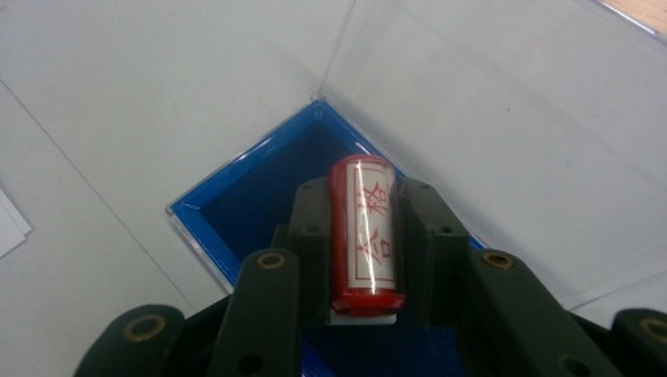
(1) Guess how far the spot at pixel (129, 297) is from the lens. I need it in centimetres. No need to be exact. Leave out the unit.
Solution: 14
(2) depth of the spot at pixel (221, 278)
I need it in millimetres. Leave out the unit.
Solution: 142
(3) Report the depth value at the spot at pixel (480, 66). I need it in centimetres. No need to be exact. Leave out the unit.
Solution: 19
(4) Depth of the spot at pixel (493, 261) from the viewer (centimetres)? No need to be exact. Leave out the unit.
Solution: 7
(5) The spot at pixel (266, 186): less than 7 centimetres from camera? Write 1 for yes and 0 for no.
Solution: 0
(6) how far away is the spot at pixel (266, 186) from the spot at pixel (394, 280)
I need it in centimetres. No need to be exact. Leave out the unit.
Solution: 8
